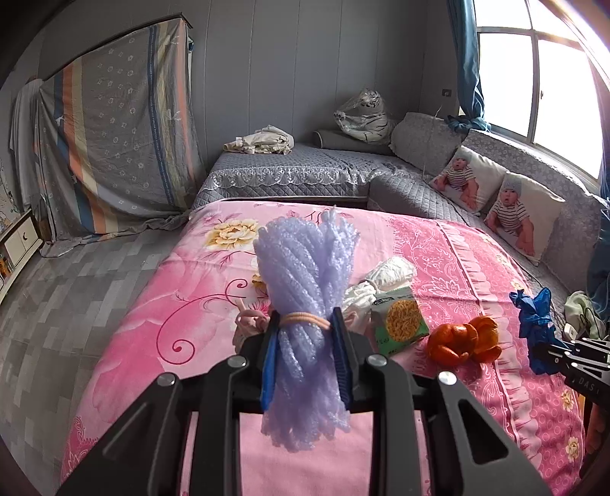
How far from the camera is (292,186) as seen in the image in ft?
4.12

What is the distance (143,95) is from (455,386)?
192.0cm

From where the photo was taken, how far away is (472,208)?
3.284ft

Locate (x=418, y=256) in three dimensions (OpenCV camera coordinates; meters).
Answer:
(0.203, -0.006, 0.387)

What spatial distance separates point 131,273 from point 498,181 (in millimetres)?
2182

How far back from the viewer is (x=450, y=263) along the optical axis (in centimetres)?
37.0

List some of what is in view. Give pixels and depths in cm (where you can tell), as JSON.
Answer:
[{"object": "pink elastic band", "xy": [305, 316]}, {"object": "pink flowered bedspread", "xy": [160, 305], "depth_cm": 27.1}]

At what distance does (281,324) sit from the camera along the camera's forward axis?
10.9 centimetres

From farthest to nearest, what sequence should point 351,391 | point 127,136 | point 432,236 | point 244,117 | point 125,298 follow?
point 244,117 → point 127,136 → point 125,298 → point 432,236 → point 351,391

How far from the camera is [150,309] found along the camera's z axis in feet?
0.87

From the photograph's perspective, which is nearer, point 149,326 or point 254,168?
point 149,326

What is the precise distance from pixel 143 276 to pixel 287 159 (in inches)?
44.46

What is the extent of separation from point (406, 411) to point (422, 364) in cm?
22.3

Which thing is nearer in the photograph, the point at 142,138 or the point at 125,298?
the point at 125,298

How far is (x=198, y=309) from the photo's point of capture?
0.896 ft

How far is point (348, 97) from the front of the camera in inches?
71.86

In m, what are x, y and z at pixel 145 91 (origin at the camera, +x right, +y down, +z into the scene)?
(-1.100, -1.159, 1.011)

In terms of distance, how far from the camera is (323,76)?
1.66 metres
